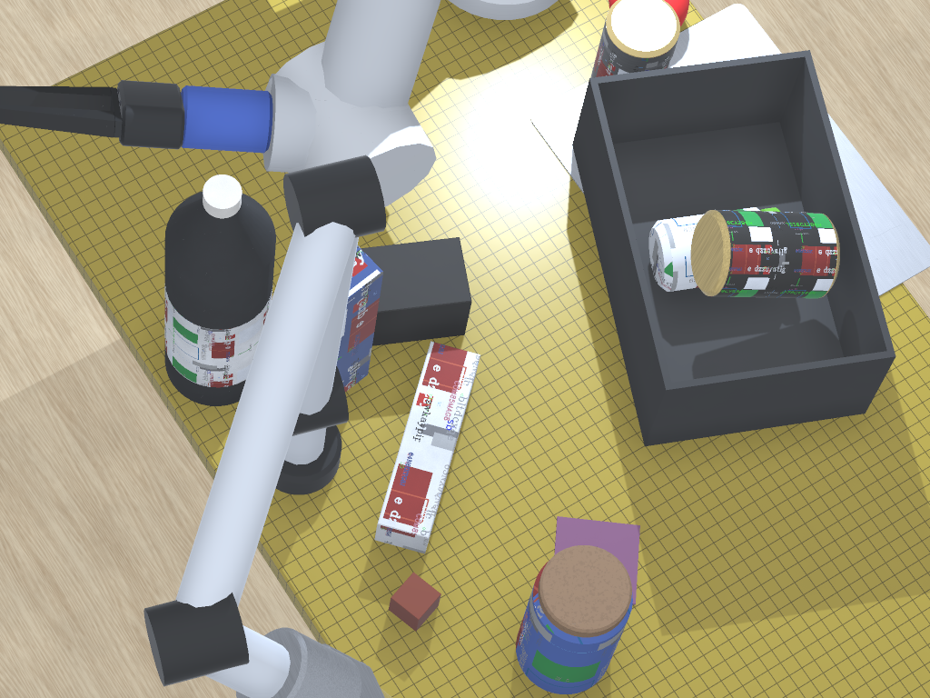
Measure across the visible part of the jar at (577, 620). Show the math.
Actual span: about 7.8 cm
Edges: (527, 604), (620, 635)
Apparent span = sqrt((620 - 527)^2 + (635 - 604)^2) = 98 px
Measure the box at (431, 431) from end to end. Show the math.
Actual span: about 18.1 cm
Edges: (399, 546), (455, 348)
Apparent span = sqrt((455 - 399)^2 + (546 - 348)^2) = 206 px
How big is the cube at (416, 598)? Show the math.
Actual span: about 3.6 cm
Edges: (401, 618), (428, 584)
Apparent span = sqrt((428 - 401)^2 + (618 - 584)^2) = 43 px
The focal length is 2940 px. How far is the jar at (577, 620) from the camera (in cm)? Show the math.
Depth = focal length * actual span / apparent span = 2940 * 7.8 / 98 = 234.0 cm
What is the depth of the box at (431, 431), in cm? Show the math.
Depth = focal length * actual span / apparent span = 2940 * 18.1 / 206 = 258.3 cm
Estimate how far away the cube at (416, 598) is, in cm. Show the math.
Depth = focal length * actual span / apparent span = 2940 * 3.6 / 43 = 246.1 cm
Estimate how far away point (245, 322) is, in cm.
238.6
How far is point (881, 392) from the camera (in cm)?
258.8
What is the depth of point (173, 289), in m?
2.358
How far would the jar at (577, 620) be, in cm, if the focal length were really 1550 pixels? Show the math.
Depth = focal length * actual span / apparent span = 1550 * 7.8 / 98 = 123.4 cm
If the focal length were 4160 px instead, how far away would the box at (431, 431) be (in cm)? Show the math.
Depth = focal length * actual span / apparent span = 4160 * 18.1 / 206 = 365.5 cm
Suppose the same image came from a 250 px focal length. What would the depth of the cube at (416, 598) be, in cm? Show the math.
Depth = focal length * actual span / apparent span = 250 * 3.6 / 43 = 20.9 cm
